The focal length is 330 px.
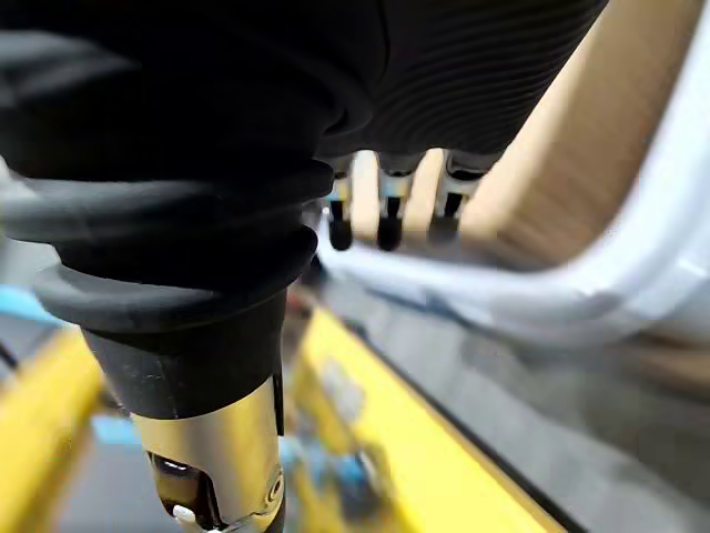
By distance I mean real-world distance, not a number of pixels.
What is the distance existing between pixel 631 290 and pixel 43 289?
6.94 inches

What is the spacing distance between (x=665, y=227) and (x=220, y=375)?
16.0 centimetres

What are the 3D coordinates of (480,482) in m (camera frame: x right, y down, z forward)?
(0.171, 0.255, 0.423)

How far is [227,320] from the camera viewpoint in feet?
0.210

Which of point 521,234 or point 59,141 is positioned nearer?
point 59,141

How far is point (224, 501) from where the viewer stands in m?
0.083

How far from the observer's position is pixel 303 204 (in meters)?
0.070

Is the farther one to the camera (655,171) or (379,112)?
(655,171)

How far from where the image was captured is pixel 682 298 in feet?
0.411

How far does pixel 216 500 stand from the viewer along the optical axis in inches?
3.22

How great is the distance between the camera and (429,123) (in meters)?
0.084

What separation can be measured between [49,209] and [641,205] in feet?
0.587

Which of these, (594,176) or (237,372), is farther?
(594,176)

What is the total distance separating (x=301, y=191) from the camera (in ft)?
0.208

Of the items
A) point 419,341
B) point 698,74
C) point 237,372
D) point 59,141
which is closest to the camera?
point 59,141

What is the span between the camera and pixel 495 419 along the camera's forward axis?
0.645 meters

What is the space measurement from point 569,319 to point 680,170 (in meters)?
0.069

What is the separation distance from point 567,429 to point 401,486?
0.281 metres

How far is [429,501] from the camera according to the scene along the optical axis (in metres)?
0.473

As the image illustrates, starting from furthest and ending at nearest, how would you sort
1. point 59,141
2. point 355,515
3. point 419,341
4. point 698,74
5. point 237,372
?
point 419,341, point 355,515, point 698,74, point 237,372, point 59,141

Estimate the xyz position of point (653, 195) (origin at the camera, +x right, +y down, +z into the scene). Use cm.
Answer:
(11.9, -3.2, 12.8)

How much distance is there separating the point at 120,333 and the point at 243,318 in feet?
0.067

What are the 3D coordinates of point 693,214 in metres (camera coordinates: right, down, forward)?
(0.128, -0.024, 0.121)
